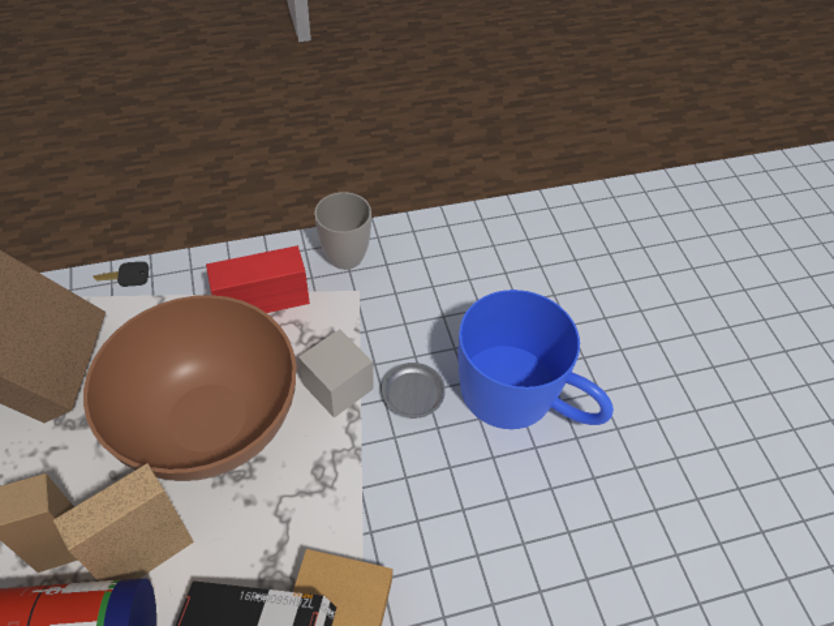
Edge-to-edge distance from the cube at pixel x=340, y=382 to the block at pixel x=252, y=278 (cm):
6.7 cm
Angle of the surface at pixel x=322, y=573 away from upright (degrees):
90°
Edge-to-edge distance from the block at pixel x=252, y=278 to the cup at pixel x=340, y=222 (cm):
2.4 cm
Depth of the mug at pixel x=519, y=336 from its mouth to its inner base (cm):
7.1 cm
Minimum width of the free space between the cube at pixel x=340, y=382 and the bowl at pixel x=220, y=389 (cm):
0.9 cm
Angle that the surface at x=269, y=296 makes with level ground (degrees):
90°
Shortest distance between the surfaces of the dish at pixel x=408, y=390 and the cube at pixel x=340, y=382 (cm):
0.7 cm
